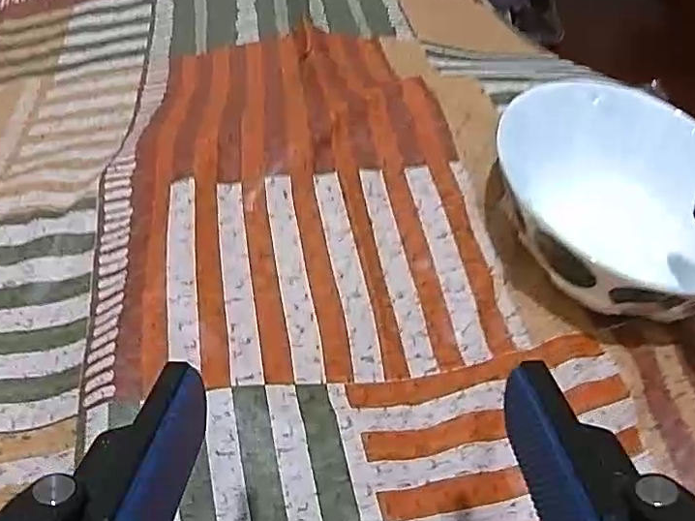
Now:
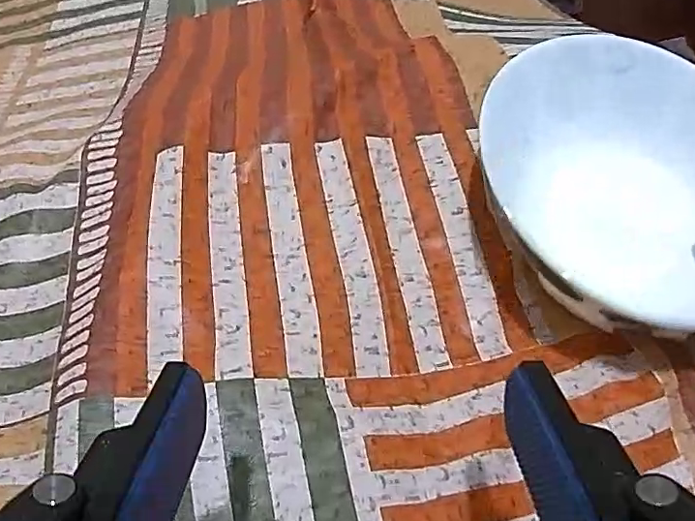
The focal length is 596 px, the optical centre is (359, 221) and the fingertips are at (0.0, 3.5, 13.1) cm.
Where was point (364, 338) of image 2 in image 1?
[360, 348]
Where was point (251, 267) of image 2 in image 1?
[258, 287]
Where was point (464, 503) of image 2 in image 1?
[449, 488]
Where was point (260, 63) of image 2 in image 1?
[260, 102]
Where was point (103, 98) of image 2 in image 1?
[113, 130]
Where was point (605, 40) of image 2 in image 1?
[589, 87]
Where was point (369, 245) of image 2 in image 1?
[362, 268]
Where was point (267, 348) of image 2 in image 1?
[275, 358]
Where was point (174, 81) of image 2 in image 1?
[181, 117]
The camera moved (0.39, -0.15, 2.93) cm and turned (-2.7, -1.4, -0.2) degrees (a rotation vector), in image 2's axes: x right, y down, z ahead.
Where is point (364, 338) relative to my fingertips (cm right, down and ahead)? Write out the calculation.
Match in image 1: (360, 348)
Lens distortion: small
Without the rotation = (360, 348) rotated by (2.7, 1.4, 0.2) degrees = (374, 319)
Shift in y = 319 - 338 = -19 px
Pixels from centre = 319 - 221 = 98 px
Depth = (focal length * move down - pixels from centre * move ahead) / shift = (596 * (-0.15) - 98 * 2.93) / (-19) = (-89.4 - 287.14) / (-19) = -376.54 / (-19) = 19.8 cm
Right of the camera = (x - centre x) * depth / focal length = (364 - 359) * 19.8 / 596 = 0.2 cm
Down from the camera = (y - centre y) * depth / focal length = (338 - 221) * 19.8 / 596 = 3.9 cm
From the fingertips = (right, down, depth) - fingertips = (0.2, 3.9, 19.8) - (0.0, 3.5, 13.1) = (0.2, 0.4, 6.7) cm
Between the fingers? no
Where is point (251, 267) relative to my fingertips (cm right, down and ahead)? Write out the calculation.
Match in image 1: (258, 287)
Lens distortion: small
Without the rotation = (258, 287) rotated by (2.7, 1.4, 0.2) degrees = (273, 258)
Shift in x = 273 - 251 = 22 px
Pixels from centre = 273 - 359 = -86 px
Depth = (focal length * move right - pixels from centre * move ahead) / shift = (596 * 0.39 - (-86) * 2.93) / 22 = (232.44 - (-251.98)) / 22 = 484.42 / 22 = 22.0 cm
Right of the camera = (x - centre x) * depth / focal length = (251 - 359) * 22.0 / 596 = -4.0 cm
Down from the camera = (y - centre y) * depth / focal length = (267 - 221) * 22.0 / 596 = 1.7 cm
From the fingertips = (right, down, depth) - fingertips = (-4.0, 1.7, 22.0) - (0.0, 3.5, 13.1) = (-4.0, -1.8, 8.9) cm
Between the fingers? no
